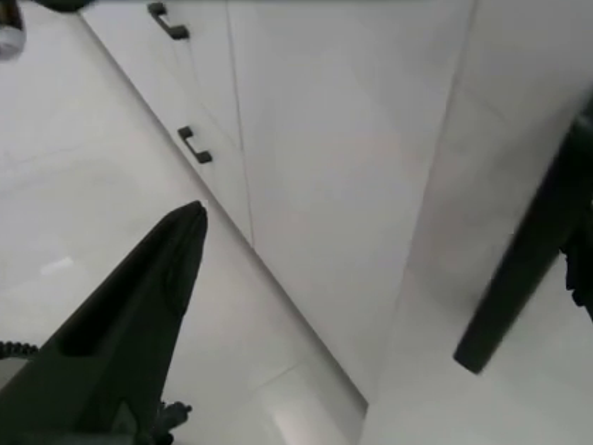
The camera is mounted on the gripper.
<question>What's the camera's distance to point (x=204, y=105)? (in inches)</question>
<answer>28.0 inches.</answer>
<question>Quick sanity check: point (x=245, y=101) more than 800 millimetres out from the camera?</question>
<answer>No.</answer>
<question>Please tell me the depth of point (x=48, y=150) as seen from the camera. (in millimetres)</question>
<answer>1133 millimetres.</answer>
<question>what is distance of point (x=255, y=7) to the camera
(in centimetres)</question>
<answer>43.3 centimetres.</answer>
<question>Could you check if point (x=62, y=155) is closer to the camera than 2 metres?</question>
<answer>Yes.</answer>
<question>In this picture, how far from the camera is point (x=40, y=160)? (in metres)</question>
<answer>1.113 metres.</answer>
